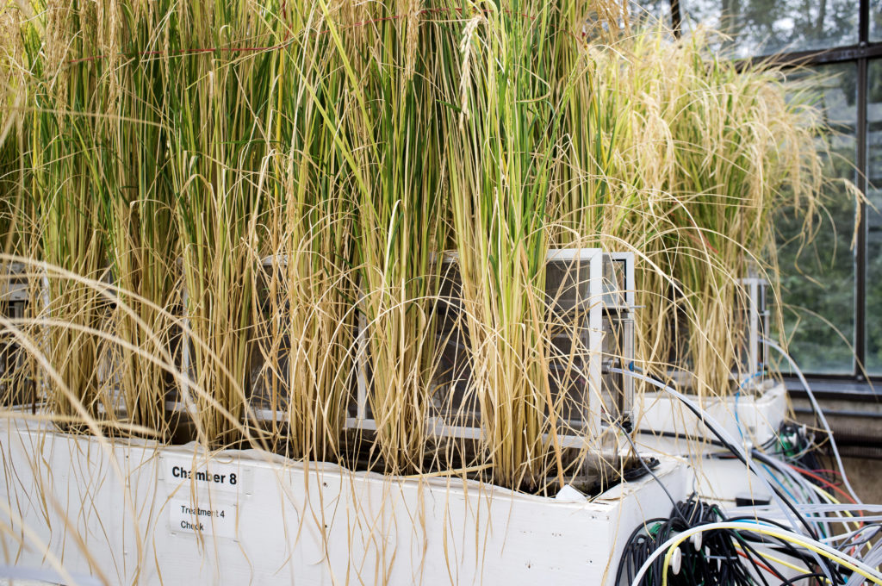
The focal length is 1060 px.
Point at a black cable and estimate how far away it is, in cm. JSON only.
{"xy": [736, 453], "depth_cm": 187.2}
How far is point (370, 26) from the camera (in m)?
1.803
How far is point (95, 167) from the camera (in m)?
1.937
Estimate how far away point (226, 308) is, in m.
1.895
